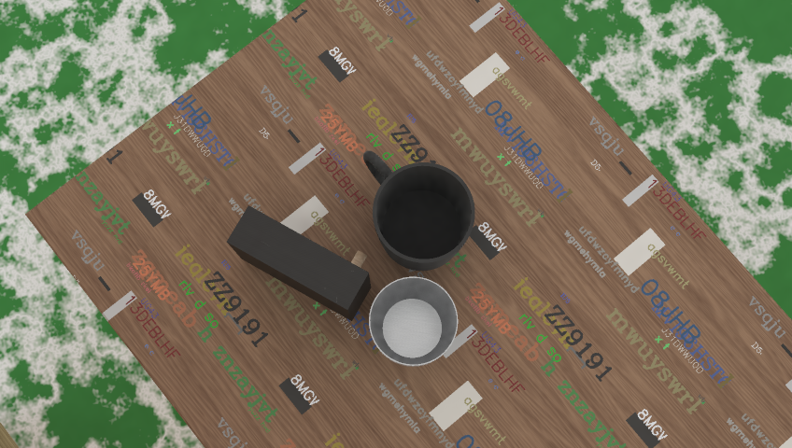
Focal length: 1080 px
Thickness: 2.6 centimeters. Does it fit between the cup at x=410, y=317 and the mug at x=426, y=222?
no

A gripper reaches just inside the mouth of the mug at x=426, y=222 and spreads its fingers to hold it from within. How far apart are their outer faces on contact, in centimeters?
8.7 centimeters

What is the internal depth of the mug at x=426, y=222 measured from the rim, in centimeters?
8.0 centimeters

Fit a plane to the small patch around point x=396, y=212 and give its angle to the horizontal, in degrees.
0°

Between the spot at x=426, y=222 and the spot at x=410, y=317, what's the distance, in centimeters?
9.5 centimeters

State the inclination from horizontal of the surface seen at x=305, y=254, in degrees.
0°

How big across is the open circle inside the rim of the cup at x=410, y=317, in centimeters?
7.8 centimeters

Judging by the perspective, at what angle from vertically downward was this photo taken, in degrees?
11°

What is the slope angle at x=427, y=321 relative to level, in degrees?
0°

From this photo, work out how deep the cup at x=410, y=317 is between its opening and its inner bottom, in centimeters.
6.8 centimeters

